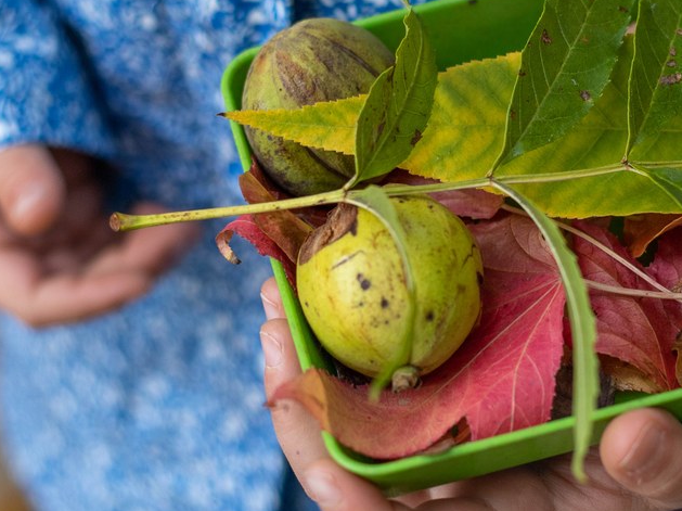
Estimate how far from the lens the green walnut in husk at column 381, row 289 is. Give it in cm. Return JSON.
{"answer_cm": 37.7}
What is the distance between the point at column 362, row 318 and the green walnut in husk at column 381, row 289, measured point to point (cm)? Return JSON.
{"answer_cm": 0.8}
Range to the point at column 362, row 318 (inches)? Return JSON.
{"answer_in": 15.0}
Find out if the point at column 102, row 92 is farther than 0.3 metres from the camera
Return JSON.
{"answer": true}
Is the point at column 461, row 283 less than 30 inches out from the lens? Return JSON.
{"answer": true}
